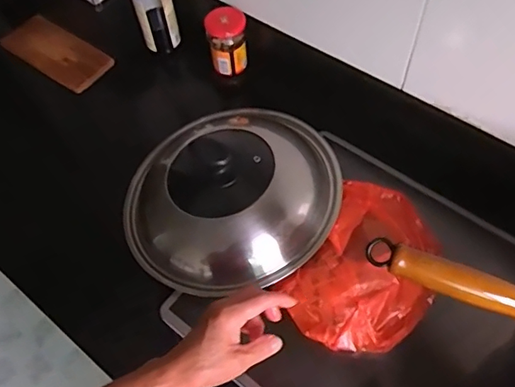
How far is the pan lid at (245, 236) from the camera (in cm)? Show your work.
Edges: (124, 204), (340, 204)
Real size ≈ 32.4 cm
Size in the image = 340 - 124 = 216 px
Focal length ≈ 490 px
Depth = focal length · real size / size in the image = 490 · 32.4 / 216 = 73.5 cm
